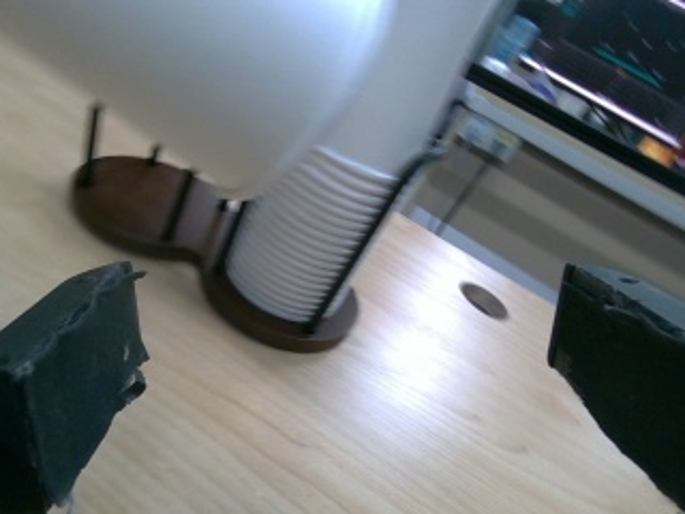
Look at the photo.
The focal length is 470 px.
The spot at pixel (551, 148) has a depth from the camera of 1.42 metres.
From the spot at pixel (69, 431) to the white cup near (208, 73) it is 0.08 metres.
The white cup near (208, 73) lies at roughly 0.10 metres from the camera.
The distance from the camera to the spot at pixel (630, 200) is 1.44 metres.
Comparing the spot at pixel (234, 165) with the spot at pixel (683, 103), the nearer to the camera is the spot at pixel (234, 165).
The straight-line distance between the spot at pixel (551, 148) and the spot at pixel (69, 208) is 1.42 metres.
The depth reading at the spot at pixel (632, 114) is 1.65 metres.
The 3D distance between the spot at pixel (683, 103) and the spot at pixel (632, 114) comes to 0.14 metres.
